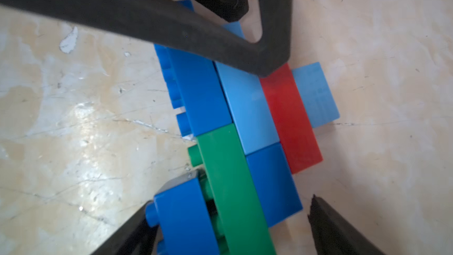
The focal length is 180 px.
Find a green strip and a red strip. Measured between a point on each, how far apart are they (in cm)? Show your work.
Green strip: at (252, 252), depth: about 7.7 cm
Red strip: at (289, 114), depth: about 9.0 cm
Offset across the image: about 6.0 cm
Depth offset = 9.0 - 7.7 = 1.3 cm
Straight-line distance = sqrt(offset across the image^2 + depth offset^2) = sqrt(6.0^2 + 1.3^2) = 6.1 cm
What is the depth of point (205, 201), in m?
0.079
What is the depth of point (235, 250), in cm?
7.6
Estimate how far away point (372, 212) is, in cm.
12.5
